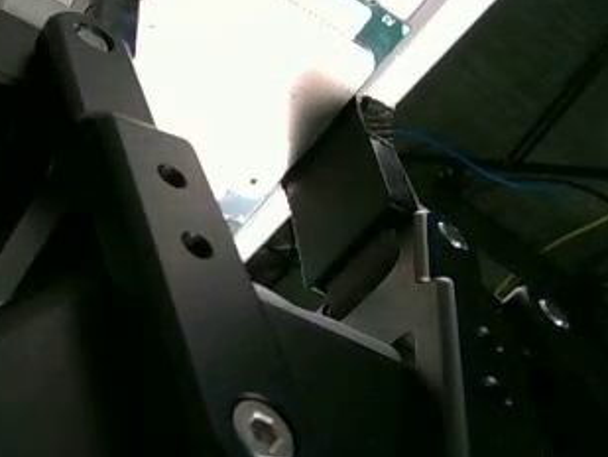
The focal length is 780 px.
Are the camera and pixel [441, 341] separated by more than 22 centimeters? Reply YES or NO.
NO
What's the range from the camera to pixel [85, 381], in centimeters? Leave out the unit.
7
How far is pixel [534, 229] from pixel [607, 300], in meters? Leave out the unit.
0.27
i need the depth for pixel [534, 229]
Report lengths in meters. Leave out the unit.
1.49
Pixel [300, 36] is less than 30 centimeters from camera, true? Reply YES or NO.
YES
